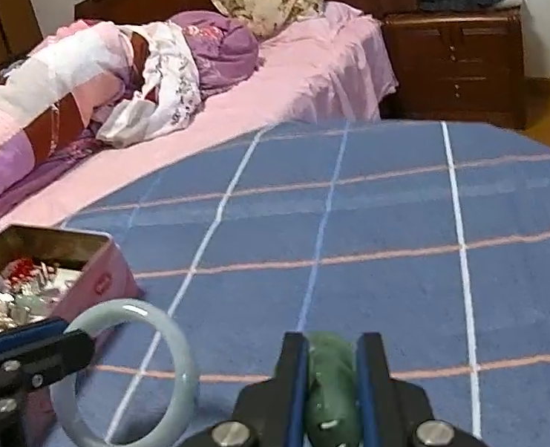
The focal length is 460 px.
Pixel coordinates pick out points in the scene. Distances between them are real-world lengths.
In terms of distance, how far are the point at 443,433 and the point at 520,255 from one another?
19.8 centimetres

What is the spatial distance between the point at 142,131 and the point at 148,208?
728 millimetres

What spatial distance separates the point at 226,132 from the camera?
99.3 cm

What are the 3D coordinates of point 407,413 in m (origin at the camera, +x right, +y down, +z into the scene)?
(0.026, 0.038, 0.082)

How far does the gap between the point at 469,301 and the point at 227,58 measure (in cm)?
121.0

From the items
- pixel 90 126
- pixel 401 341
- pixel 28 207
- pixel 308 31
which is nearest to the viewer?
pixel 401 341

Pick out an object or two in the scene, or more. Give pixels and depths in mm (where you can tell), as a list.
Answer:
- tin (94, 278): 281 mm
- pink bed (209, 125): 1056 mm
- dark green beaded bracelet (332, 404)

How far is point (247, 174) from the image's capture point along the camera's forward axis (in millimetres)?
406

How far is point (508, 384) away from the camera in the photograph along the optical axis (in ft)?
0.576

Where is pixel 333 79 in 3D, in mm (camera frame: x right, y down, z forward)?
(164, -416, 1265)

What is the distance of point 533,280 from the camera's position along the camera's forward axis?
21.7 centimetres

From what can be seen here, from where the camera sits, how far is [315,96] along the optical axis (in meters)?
1.176

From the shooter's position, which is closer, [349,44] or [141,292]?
[141,292]

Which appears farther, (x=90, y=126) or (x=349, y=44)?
(x=349, y=44)

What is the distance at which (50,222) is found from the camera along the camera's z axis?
0.842 meters

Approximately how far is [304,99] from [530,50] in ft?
4.147

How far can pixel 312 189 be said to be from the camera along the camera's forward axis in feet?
1.178

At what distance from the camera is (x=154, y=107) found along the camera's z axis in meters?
1.082
